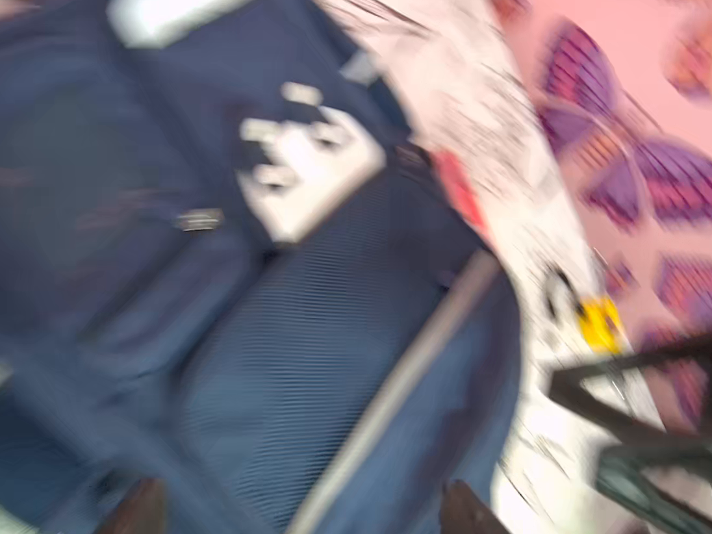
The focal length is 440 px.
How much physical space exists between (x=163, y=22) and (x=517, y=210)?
45.0 centimetres

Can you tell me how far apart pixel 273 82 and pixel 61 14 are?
0.134m

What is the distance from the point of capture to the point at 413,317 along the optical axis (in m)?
0.301

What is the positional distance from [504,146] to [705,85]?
23.4 centimetres

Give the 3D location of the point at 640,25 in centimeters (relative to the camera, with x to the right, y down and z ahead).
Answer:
(36.0, -29.2, 60.7)

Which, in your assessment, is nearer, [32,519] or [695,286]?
[32,519]

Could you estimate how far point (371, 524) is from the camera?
0.836ft

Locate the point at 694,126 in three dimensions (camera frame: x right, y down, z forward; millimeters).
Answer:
(412, -164, 596)

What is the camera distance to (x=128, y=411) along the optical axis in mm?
214

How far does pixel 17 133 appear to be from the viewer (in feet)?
0.680

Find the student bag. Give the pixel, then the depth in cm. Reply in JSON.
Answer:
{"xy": [119, 227], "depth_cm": 22.7}

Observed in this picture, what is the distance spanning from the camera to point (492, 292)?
33.9cm

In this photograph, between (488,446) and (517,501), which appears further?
(517,501)

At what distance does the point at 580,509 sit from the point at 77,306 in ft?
1.679

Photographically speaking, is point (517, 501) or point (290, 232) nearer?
point (290, 232)

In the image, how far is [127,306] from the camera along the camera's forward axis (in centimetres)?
22.1

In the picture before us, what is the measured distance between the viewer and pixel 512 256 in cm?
54.0

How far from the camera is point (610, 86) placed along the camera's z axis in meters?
0.646
